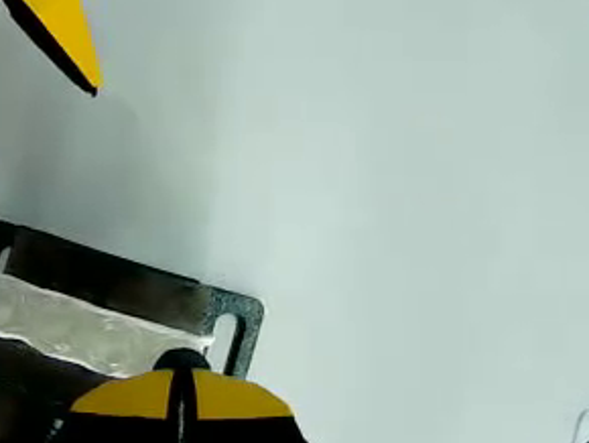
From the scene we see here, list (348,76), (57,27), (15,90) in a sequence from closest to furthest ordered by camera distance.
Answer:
1. (57,27)
2. (15,90)
3. (348,76)

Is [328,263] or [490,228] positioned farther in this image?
[490,228]

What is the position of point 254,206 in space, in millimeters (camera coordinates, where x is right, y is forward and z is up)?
(-20, 214, 8)

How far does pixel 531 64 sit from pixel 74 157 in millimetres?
346

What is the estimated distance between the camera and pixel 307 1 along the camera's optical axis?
24.9 cm

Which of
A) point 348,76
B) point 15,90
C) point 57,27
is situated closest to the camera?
point 57,27

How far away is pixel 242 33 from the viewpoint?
0.757 ft

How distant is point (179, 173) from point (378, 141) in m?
0.114

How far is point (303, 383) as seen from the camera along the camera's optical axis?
20.7 centimetres

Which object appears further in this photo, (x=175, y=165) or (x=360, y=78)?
(x=360, y=78)

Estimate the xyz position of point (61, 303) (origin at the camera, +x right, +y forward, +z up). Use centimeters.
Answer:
(-8.3, 13.9, -3.3)

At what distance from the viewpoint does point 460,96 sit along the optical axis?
0.883 feet

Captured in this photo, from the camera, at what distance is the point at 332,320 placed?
0.216 meters

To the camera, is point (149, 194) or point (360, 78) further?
point (360, 78)

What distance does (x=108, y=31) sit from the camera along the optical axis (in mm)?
207

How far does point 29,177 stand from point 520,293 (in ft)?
0.990

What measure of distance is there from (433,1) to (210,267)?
9.84 inches

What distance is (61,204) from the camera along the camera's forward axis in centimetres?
18.5

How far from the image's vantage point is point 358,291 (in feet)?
0.730

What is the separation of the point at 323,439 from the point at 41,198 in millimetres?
190

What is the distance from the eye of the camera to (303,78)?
236mm

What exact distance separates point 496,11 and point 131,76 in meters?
0.299

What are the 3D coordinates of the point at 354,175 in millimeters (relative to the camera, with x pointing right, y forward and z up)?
(33, 233, 24)
